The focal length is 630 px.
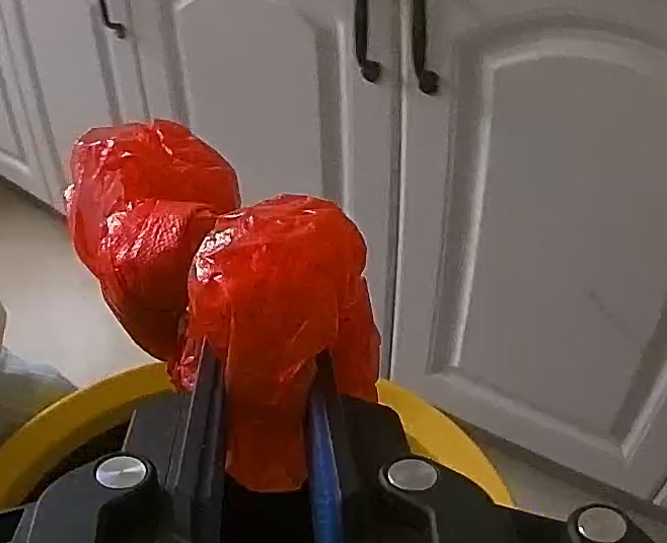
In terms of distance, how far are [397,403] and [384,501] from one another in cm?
24.0

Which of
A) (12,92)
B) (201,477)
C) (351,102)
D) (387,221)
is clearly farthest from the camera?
(12,92)

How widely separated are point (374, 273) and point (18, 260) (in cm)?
86.2

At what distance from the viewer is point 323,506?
80mm

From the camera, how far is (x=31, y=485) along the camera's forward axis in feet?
0.937

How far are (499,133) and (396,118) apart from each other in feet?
0.356

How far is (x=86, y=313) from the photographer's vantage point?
1.097 metres

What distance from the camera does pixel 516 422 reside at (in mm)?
728

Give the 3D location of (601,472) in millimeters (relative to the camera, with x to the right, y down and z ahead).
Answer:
(331, 251, 687)

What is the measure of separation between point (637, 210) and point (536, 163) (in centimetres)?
10.0

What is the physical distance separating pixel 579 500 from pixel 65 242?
1.102 meters

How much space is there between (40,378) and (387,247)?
44.0 centimetres

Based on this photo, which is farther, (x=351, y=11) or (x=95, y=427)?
(x=351, y=11)

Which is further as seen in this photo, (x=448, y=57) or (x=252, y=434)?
(x=448, y=57)

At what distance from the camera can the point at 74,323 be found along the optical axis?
108.1 centimetres

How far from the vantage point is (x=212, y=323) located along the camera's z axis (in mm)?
111

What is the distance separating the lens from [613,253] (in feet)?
1.737

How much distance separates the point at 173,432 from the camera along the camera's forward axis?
0.088 metres

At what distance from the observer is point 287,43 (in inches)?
24.22

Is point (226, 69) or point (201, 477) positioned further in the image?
point (226, 69)

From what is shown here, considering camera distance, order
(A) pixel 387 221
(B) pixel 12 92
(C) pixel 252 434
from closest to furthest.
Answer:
(C) pixel 252 434 < (A) pixel 387 221 < (B) pixel 12 92

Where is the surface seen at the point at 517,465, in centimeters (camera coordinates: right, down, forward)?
(25.2, 26.5, 79.3)

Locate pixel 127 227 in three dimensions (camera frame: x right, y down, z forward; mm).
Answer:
(-53, -11, 154)
